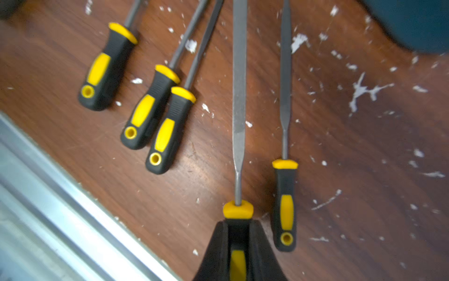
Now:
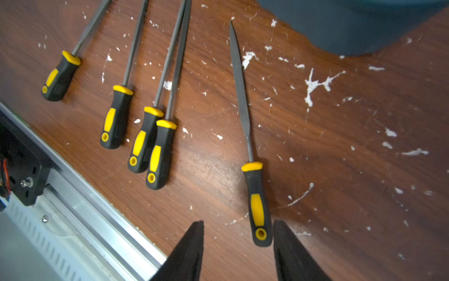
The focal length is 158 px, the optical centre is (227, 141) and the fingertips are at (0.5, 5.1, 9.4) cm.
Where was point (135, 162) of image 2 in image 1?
[133, 134]
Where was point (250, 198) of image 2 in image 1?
[279, 199]
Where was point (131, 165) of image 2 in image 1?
[126, 138]
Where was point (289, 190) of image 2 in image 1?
[315, 195]
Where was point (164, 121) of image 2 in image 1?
[183, 90]
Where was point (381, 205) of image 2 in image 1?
[396, 218]
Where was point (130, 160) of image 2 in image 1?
[125, 131]
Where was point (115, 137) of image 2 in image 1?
[104, 96]
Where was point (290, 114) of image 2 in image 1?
[331, 115]
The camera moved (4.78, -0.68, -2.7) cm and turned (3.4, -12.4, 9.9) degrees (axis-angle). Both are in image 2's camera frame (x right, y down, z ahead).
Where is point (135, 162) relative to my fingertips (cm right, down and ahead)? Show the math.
Same point in image 1: (133, 134)
Lens distortion: small
Without the rotation = (133, 134) rotated by (-3.4, 12.4, -9.9) degrees = (175, 156)
Parallax in x = 175 - 135 = 40 px
Pixels from centre = 175 - 227 = -52 px
Depth = (focal length · move right - pixels from centre · move ahead) / parallax = (158 · 4.78 - (-52) · (-2.7)) / 40 = (755.24 - 140.4) / 40 = 614.84 / 40 = 15.4 cm
Right of the camera ≈ -9.0 cm
Down from the camera ≈ 1.9 cm
From the fingertips = (right, down, depth) - fingertips = (-9.0, 1.9, 15.4) - (0.5, 5.1, 9.4) = (-9.5, -3.2, 6.0) cm
Is that point where the fingertips would close? no
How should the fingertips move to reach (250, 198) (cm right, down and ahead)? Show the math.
Same point in image 1: (279, 199)
Lens distortion: small
Without the rotation = (279, 199) rotated by (-3.4, 12.4, -9.9) degrees = (334, 203)
Parallax in x = 334 - 250 = 84 px
Pixels from centre = 334 - 227 = 107 px
Depth = (focal length · move right - pixels from centre · move ahead) / parallax = (158 · 4.78 - 107 · (-2.7)) / 84 = (755.24 - (-288.9)) / 84 = 1044.14 / 84 = 12.4 cm
Right of the camera ≈ 1.8 cm
Down from the camera ≈ 4.2 cm
From the fingertips = (right, down, depth) - fingertips = (1.8, 4.2, 12.4) - (0.5, 5.1, 9.4) = (1.3, -0.9, 3.0) cm
Is that point where the fingertips would close? no
